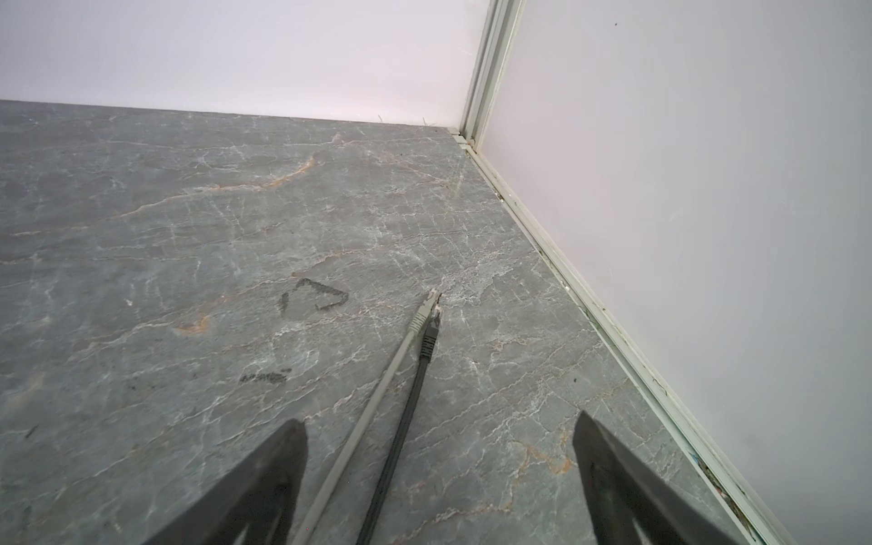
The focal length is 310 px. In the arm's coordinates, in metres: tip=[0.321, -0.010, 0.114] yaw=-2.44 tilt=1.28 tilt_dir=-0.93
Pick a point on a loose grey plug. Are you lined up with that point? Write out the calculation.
Loose grey plug: at (423, 314)
Where the gripper would land, going straight down: (403, 507)
Gap right in the picture ≈ 0.005 m
Gap up in the picture ≈ 0.111 m
Picture right, in the arm's axes = (cos(yaw), sin(yaw)) = (cos(-2.44), sin(-2.44)) = (-0.764, -0.645)
Picture up, in the arm's axes = (-sin(yaw), cos(yaw)) = (0.645, -0.764)
Move = gap right · picture right + gap up · picture up = 0.005 · (-0.764, -0.645) + 0.111 · (0.645, -0.764) = (0.068, -0.088) m
New position = tip + move = (0.321, -0.010) + (0.068, -0.088) = (0.389, -0.098) m
Length of the move = √(0.068² + (-0.088)²) = 0.111 m
Lined up (within 0.02 m)? 0.111 ≥ 0.02, so no
